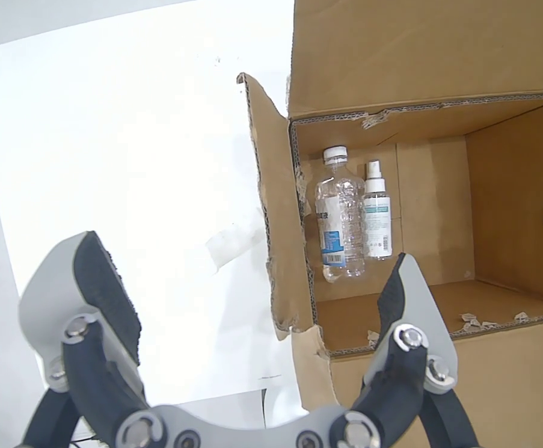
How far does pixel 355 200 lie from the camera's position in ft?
1.277

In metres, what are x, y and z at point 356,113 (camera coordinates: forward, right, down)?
(0.282, 0.080, -0.104)

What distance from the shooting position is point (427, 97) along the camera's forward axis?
11.00 inches

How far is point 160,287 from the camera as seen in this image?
420 millimetres

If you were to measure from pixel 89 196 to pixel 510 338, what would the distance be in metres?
0.551

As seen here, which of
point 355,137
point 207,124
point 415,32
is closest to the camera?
point 415,32

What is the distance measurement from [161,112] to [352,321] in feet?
1.274

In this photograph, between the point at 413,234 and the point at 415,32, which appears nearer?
the point at 415,32

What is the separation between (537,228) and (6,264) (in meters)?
1.441

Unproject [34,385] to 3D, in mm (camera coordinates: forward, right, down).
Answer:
(962, -907, 615)

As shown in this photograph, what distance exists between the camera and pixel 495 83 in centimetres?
27.6

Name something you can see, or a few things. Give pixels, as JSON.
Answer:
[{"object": "clear bottle", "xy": [339, 217]}]

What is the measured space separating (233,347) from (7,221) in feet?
1.300

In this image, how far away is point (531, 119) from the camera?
339mm

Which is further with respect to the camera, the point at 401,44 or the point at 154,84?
the point at 154,84

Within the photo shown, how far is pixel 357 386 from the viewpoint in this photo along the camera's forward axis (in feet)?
0.904

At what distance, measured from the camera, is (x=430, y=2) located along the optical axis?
0.200 m

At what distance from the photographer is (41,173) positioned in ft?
1.314
